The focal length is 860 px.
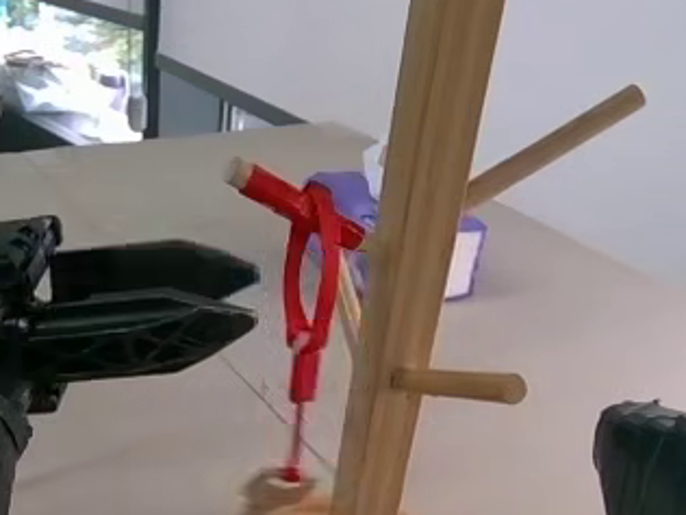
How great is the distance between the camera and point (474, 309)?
0.648 meters

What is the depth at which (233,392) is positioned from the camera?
48.7cm

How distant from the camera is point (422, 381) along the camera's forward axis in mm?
274

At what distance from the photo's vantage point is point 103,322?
26.9 centimetres

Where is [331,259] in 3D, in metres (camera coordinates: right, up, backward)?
(-0.005, -0.001, -0.283)

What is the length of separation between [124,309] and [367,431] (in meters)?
0.100

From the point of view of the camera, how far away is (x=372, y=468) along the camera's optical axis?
31.8cm

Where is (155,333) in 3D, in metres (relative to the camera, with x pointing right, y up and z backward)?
(-0.061, -0.025, -0.273)

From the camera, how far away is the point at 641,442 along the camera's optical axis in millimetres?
96

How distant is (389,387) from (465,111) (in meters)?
0.096

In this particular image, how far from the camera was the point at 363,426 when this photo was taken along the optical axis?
31.3 cm

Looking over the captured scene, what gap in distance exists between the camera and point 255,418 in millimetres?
463

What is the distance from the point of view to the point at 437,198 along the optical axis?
0.270 m

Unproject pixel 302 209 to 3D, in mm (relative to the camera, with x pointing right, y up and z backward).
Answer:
(-13, 14, -268)
